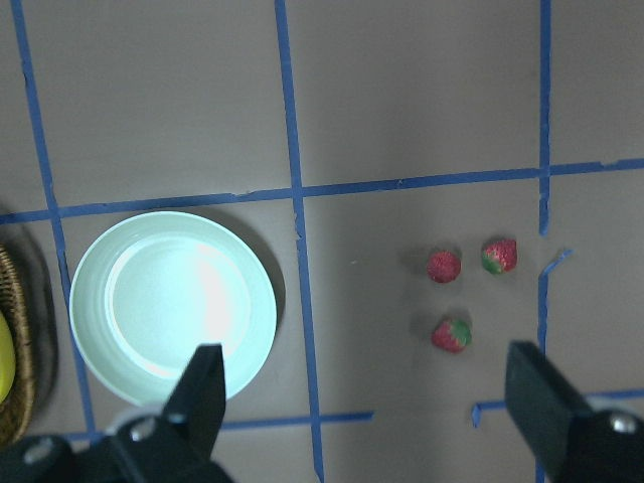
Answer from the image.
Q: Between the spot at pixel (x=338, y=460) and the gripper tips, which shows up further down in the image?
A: The spot at pixel (x=338, y=460)
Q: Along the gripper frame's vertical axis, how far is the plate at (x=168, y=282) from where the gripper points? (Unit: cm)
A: 6.6 cm down
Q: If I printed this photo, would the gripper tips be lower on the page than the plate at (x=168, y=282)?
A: Yes
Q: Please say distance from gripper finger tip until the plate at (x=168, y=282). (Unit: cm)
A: 35.0 cm
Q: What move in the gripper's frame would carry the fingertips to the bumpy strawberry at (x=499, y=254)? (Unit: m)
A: 0.140 m to the right / 0.032 m down / 0.282 m forward
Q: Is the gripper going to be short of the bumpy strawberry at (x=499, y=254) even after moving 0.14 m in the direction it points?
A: Yes
